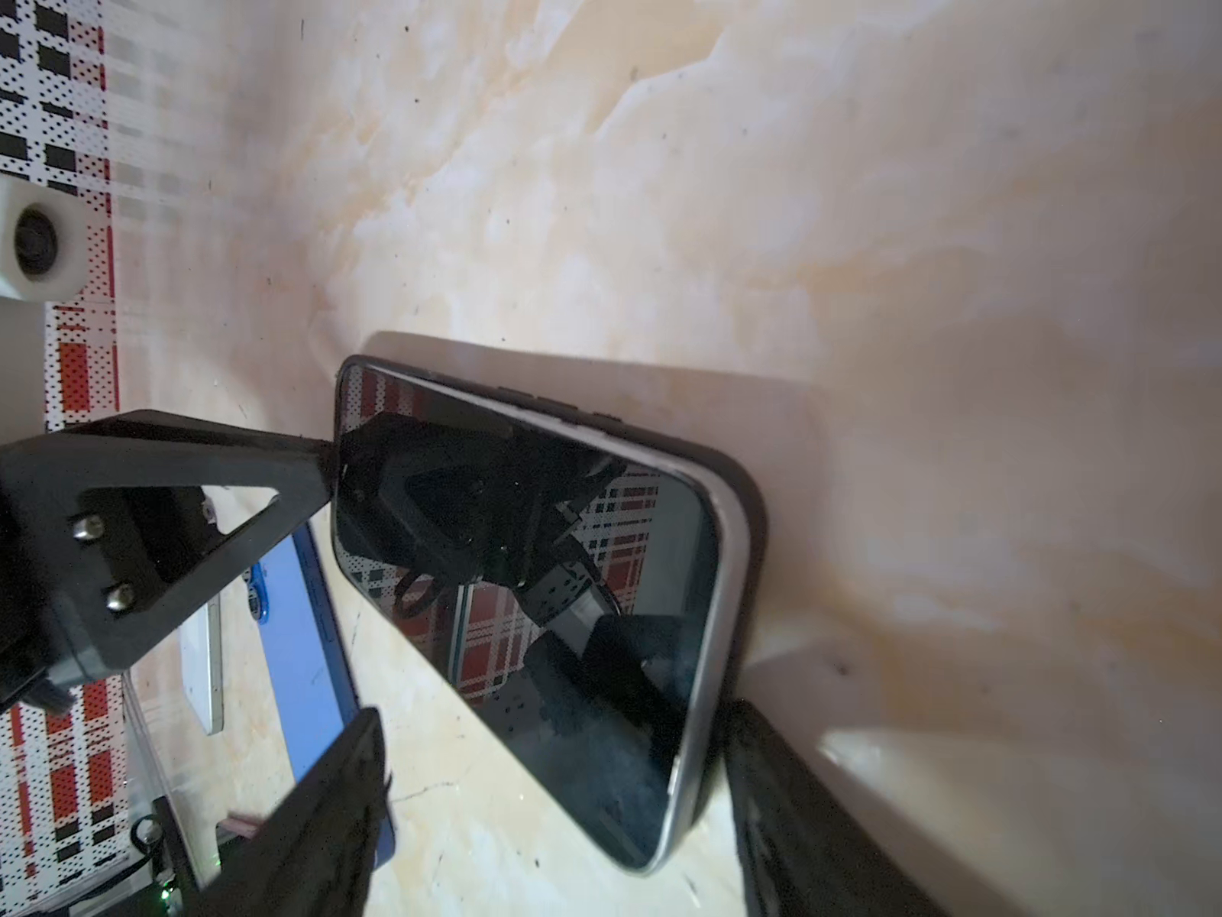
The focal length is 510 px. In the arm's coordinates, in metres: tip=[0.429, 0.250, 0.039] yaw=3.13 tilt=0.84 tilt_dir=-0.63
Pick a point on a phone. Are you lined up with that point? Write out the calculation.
Phone: pixel (550, 539)
Where the gripper would land if lowered vertically: (588, 710)
Gap right in the picture ≈ -0.009 m
Gap up in the picture ≈ 0.032 m
Picture right, in the arm's axes = (cos(yaw), sin(yaw)) = (cos(3.13), sin(3.13)) = (-1.000, 0.012)
Picture up, in the arm's axes = (-sin(yaw), cos(yaw)) = (-0.012, -1.000)
Move = gap right · picture right + gap up · picture up = -0.009 · (-1.000, 0.012) + 0.032 · (-0.012, -1.000) = (0.009, -0.032) m
Target = tip + move = (0.429, 0.250) + (0.009, -0.032) = (0.438, 0.218) m
Length of the move = √(0.009² + (-0.032)²) = 0.033 m
Lined up (within 0.02 m)? 0.033 ≥ 0.02, so no
